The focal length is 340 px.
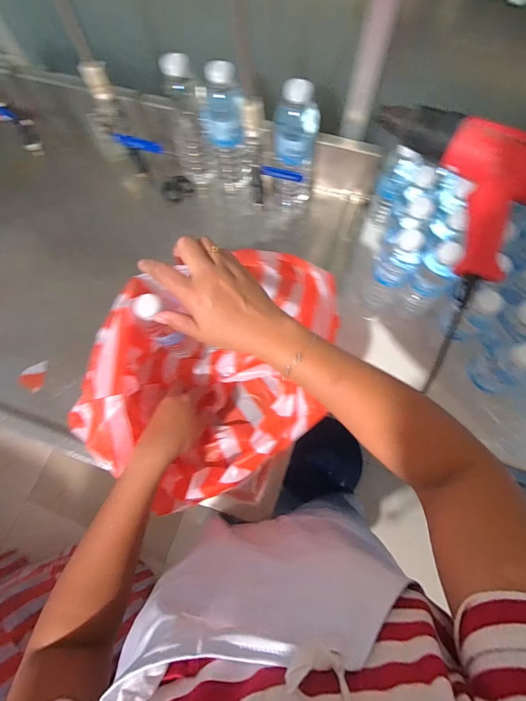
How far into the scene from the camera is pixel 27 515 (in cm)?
138.5

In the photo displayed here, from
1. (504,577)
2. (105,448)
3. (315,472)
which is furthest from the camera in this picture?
(315,472)

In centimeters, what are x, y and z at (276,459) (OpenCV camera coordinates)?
(2.1, 16.5, 52.2)

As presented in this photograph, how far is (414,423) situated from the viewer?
0.297 meters

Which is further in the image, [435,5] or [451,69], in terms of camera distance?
[451,69]

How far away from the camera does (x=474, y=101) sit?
2.254 feet

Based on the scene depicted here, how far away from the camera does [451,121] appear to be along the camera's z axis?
465 millimetres

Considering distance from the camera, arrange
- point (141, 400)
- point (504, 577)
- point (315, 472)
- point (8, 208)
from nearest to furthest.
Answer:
point (504, 577) → point (141, 400) → point (315, 472) → point (8, 208)

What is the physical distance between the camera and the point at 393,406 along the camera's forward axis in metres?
0.305

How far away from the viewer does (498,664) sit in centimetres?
19.0

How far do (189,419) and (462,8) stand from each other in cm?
83.5

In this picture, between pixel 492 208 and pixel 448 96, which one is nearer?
pixel 492 208

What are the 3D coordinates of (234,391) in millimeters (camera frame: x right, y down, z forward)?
(-46, 66, 553)

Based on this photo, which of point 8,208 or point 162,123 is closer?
point 162,123

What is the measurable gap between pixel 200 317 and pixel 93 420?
0.203 m

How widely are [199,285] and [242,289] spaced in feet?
0.134

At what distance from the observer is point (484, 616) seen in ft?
0.695

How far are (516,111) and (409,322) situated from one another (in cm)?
47.7

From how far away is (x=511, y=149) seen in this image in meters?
0.425

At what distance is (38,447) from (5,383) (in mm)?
891

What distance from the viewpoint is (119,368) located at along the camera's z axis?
1.396 feet

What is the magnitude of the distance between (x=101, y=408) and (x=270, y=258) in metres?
0.293

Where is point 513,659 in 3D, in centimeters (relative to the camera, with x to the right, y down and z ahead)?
(13.6, 16.8, 18.6)
